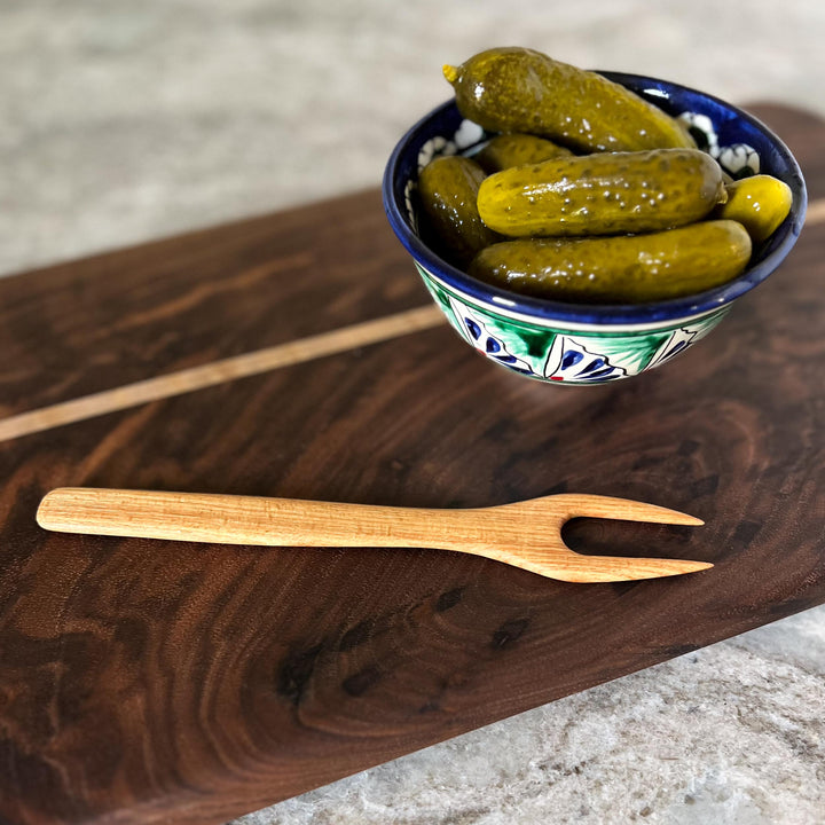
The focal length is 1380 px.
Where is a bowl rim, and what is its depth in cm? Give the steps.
Pixel: (602, 312)
Edges: (399, 240), (801, 229)
Apparent size = √((801 - 399)² + (240 - 229)²) = 402 px
Actual size ≈ 12.6 cm
Distance from the camera = focal length × actual size / apparent size = 1380 × 12.6 / 402 = 43.3 cm
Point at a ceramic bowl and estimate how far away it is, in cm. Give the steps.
Pixel: (589, 327)
Edges: (427, 285), (802, 210)
Apparent size = √((802 - 427)² + (285 - 210)²) = 382 px
Actual size ≈ 12.6 cm
Distance from the camera = focal length × actual size / apparent size = 1380 × 12.6 / 382 = 45.5 cm
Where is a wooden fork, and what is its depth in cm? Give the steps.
Pixel: (371, 528)
Edges: (41, 510), (710, 565)
Apparent size = √((710 - 41)² + (565 - 510)²) = 671 px
Actual size ≈ 22.0 cm
Distance from the camera = focal length × actual size / apparent size = 1380 × 22.0 / 671 = 45.2 cm
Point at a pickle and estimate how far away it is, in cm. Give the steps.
Pixel: (618, 264)
Edges: (469, 273), (748, 257)
Apparent size = √((748 - 469)² + (273 - 257)²) = 279 px
Actual size ≈ 9.0 cm
Distance from the camera = focal length × actual size / apparent size = 1380 × 9.0 / 279 = 44.5 cm
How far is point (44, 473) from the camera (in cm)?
48.2
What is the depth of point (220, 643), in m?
0.430
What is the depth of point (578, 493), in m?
0.470
